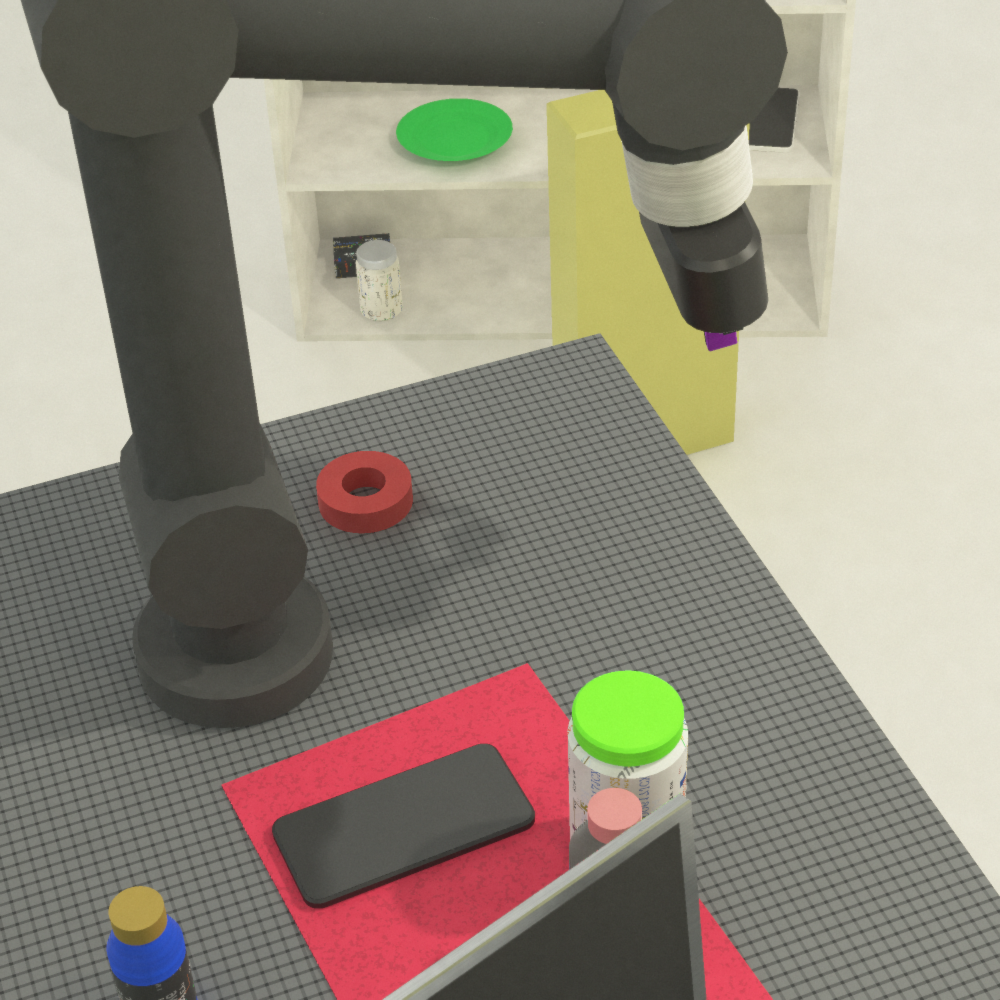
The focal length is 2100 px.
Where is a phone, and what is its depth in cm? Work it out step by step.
Position in the image: (402, 825)
Opposite edges: (288, 867), (516, 780)
Size in the image = sqrt((516 - 288)**2 + (867 - 780)**2) = 244 px
True size ~ 15.2 cm
Depth = focal length * true size / size in the image = 2100 * 15.2 / 244 = 130.8 cm
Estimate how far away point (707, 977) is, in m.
1.211
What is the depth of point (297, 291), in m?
3.020
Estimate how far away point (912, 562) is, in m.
2.686
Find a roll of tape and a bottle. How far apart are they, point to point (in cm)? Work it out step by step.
Roll of tape: pixel (364, 507), depth ~ 149.9 cm
Bottle: pixel (147, 949), depth ~ 113.9 cm
Gap across the image ~ 25.7 cm
Depth gap = 149.9 - 113.9 = 36.0 cm
Total distance = sqrt(gap across the image**2 + depth gap**2) = sqrt(25.7**2 + 36.0**2) = 44.2 cm
